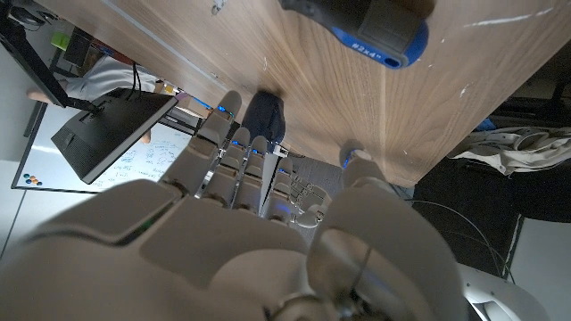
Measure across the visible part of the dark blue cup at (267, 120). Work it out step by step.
Physical span ~ 8.4 cm
Opposite edges: (247, 111), (285, 129)
Apparent span = sqrt((285 - 247)**2 + (129 - 111)**2) = 42 px
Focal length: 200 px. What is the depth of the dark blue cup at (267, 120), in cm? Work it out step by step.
Depth = focal length * physical span / apparent span = 200 * 8.4 / 42 = 40.0 cm
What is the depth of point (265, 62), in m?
0.29
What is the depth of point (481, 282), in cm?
50.6
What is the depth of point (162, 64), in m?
0.47
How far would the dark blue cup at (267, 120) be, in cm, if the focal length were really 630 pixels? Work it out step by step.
Depth = focal length * physical span / apparent span = 630 * 8.4 / 42 = 126.0 cm
